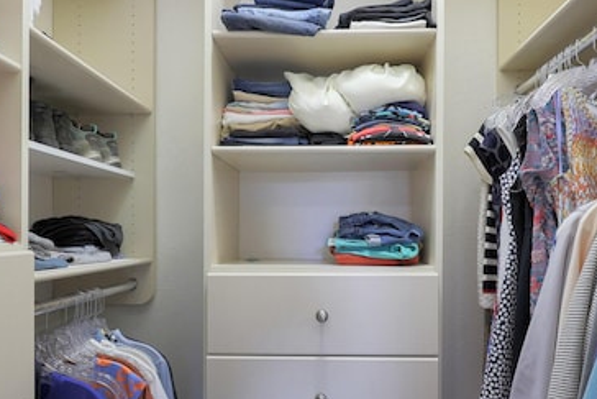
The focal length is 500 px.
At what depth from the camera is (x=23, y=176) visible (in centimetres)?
107

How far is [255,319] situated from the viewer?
52.6 inches

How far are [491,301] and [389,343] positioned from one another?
36cm

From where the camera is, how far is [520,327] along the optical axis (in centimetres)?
122

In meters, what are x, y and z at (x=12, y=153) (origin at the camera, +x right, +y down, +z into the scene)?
(-0.59, -0.09, 1.06)

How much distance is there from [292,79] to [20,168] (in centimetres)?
80

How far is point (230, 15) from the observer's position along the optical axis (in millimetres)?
1433

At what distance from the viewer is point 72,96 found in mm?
1617

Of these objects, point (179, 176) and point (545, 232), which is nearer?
point (545, 232)

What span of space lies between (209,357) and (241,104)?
30.3 inches

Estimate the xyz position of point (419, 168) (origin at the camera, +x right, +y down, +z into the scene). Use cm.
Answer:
(41, -10, 167)

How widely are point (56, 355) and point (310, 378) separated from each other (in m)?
0.67

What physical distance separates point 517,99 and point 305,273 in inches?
36.6

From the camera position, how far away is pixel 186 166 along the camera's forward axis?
1.89 metres

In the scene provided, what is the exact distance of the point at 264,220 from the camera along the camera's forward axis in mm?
1831

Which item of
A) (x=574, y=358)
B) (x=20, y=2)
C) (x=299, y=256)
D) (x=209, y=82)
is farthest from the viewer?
(x=299, y=256)

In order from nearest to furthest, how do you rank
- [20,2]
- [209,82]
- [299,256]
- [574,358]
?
[574,358] < [20,2] < [209,82] < [299,256]

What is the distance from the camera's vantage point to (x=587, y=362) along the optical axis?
2.56 ft

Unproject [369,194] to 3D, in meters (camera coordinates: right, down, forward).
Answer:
(0.26, -0.01, 1.80)

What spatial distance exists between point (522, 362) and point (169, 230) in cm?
131

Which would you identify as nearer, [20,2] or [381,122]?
[20,2]

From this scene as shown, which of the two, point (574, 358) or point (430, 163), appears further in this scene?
point (430, 163)

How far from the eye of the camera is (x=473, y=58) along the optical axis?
1.83 m
